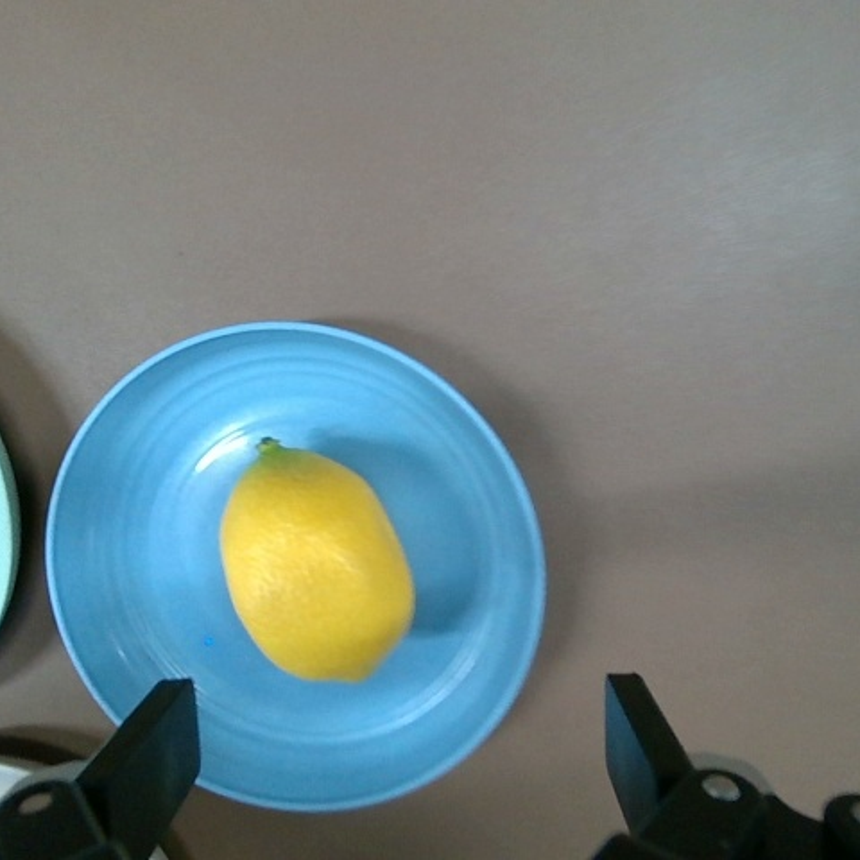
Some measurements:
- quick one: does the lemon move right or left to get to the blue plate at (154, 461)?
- Left.
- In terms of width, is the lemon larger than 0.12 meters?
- No.
